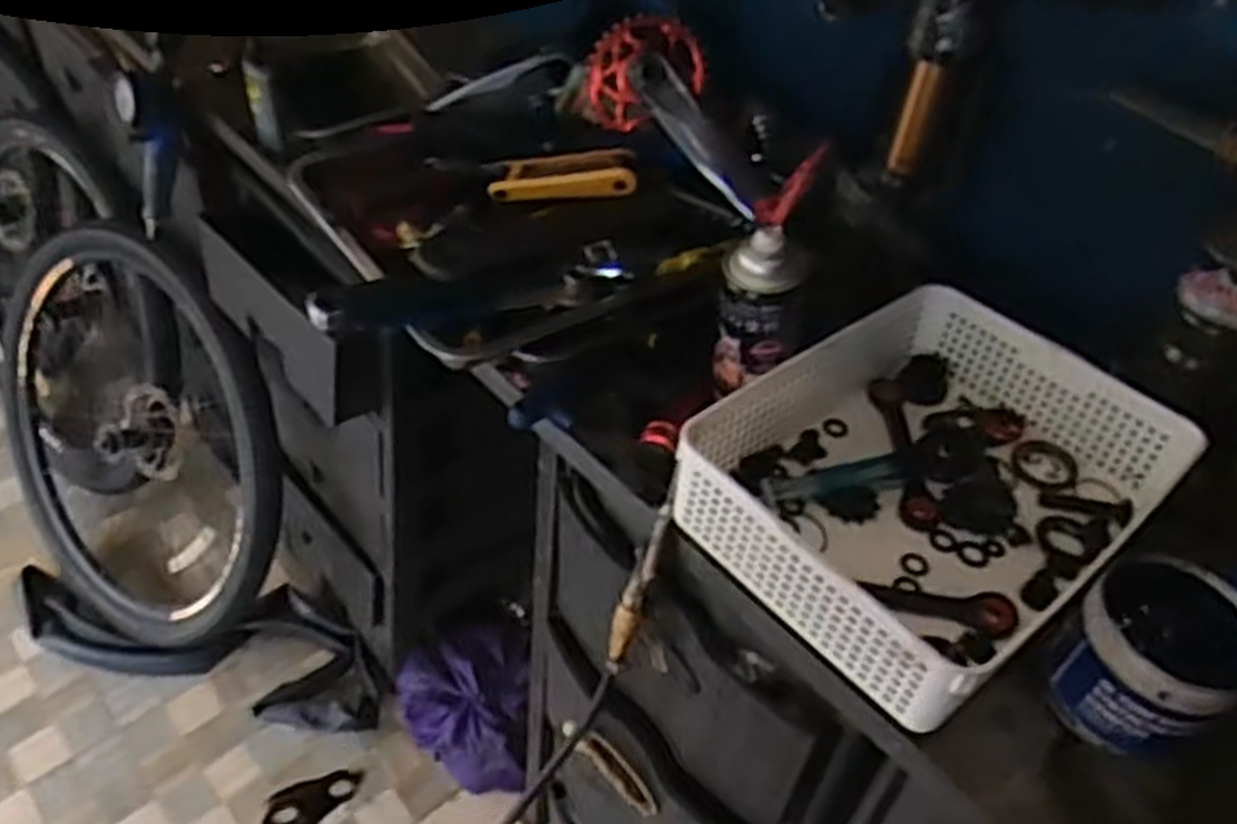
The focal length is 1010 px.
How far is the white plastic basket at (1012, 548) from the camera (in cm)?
73.5
